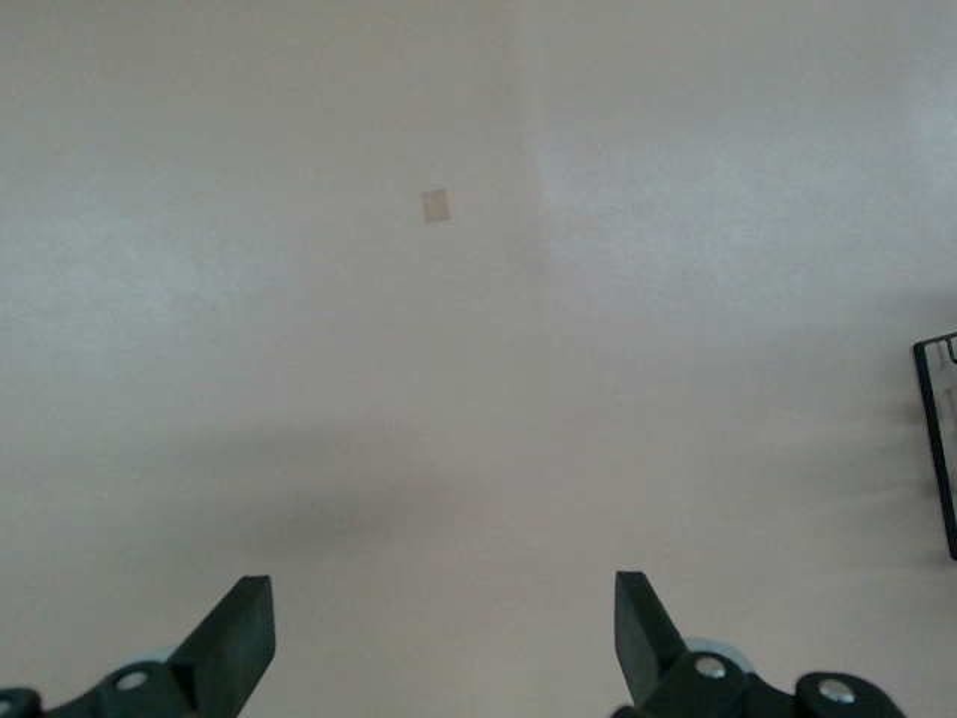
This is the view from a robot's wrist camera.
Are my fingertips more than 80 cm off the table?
No
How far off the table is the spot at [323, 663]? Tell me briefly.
Its height is 0.0 cm.
